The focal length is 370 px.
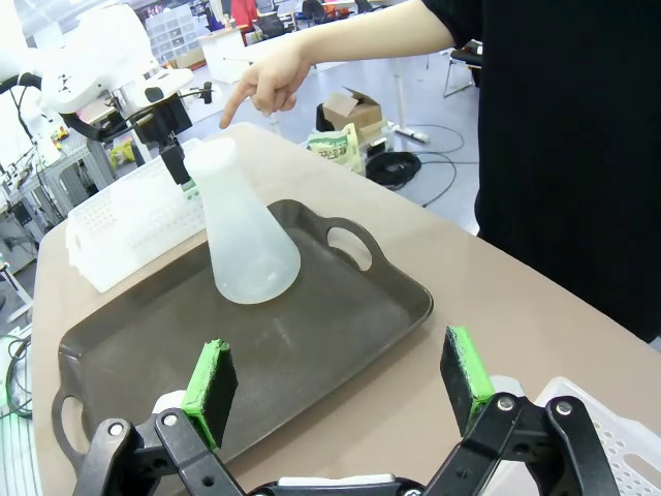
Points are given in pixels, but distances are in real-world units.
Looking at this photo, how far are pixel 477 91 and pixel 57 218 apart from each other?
362.8 cm

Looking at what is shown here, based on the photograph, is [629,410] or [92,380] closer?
[629,410]

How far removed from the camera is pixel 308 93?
12.362ft

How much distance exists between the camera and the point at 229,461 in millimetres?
275

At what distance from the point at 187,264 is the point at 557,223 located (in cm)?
46.3

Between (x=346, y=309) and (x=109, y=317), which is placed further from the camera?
(x=109, y=317)

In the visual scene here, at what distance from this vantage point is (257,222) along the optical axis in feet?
1.218

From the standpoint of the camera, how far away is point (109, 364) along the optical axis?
0.383 meters

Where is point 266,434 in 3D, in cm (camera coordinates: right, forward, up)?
(-5.2, 27.7, -14.4)

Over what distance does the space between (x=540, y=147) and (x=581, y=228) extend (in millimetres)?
103

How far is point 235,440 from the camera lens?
0.972 feet

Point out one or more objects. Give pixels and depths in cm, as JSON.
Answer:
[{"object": "upright flask", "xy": [245, 236], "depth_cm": 36.7}, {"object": "tray", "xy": [341, 331], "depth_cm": 36.3}]

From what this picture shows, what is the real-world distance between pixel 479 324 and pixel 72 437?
0.450 meters

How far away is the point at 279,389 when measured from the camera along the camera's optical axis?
329 millimetres

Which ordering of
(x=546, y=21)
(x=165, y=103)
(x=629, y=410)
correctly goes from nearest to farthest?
(x=629, y=410) → (x=546, y=21) → (x=165, y=103)

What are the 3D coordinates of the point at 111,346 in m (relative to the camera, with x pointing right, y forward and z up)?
(-0.277, 0.404, -0.112)

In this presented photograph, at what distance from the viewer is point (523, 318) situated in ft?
1.086

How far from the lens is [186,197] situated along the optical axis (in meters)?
0.513
